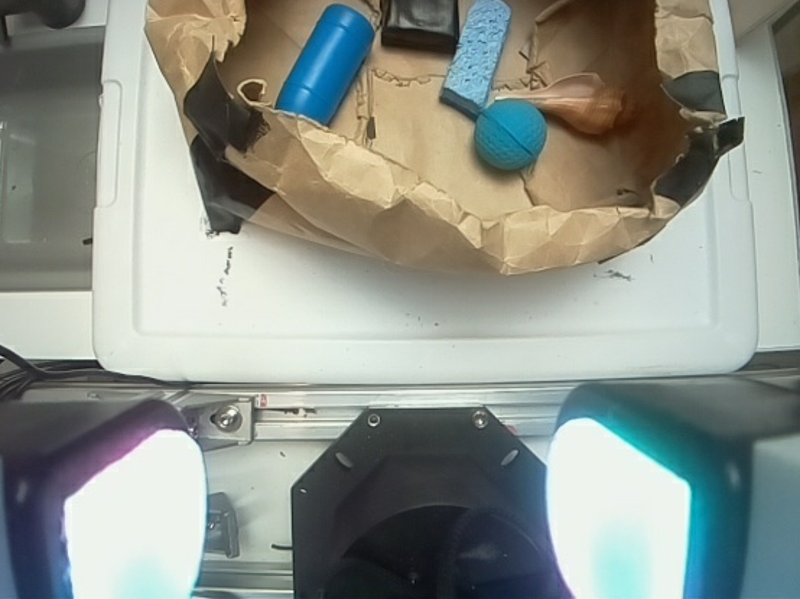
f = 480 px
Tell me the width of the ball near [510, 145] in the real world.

About 4.0 centimeters.

